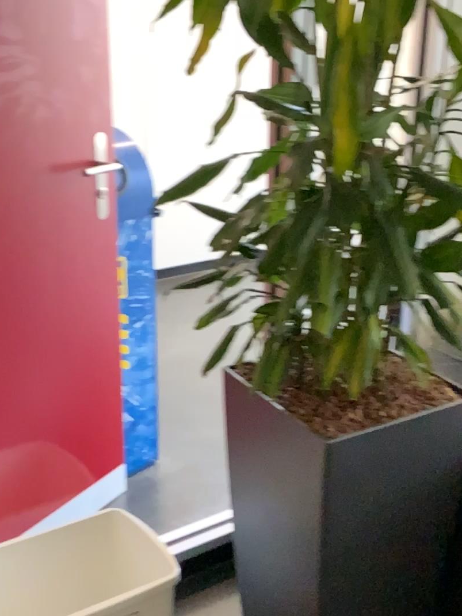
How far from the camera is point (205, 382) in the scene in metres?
3.51

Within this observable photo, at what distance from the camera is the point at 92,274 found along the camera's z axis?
2662 mm

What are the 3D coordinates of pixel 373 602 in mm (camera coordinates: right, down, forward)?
(307, 635, 1964)

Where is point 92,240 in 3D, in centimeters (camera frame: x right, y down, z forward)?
(-39, -19, 263)

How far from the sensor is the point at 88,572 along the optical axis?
7.28ft

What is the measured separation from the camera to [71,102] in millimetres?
2408

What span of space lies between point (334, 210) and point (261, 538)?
2.58 feet

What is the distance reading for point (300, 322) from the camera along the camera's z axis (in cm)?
161

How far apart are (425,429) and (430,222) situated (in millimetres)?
470

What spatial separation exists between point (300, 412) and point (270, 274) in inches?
13.1

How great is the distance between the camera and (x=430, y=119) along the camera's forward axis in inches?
68.7

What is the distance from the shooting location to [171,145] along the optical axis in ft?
15.0

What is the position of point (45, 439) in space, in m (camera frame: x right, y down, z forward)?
(-0.51, 0.36, 2.59)

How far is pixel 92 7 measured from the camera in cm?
238

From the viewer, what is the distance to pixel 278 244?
157cm
